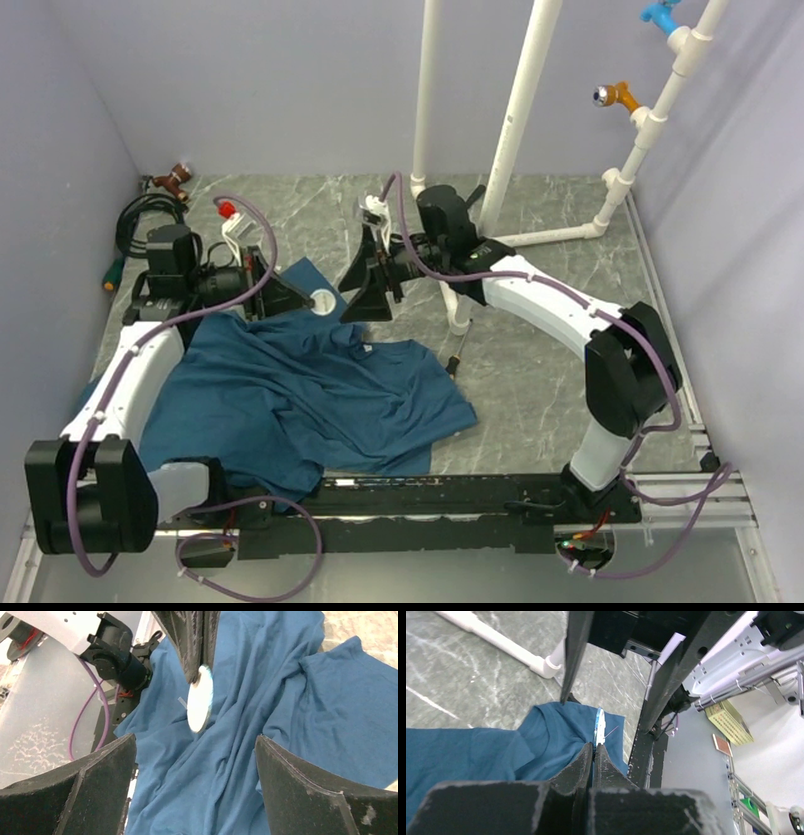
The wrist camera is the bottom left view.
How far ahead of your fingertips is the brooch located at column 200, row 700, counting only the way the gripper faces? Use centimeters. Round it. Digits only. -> 2
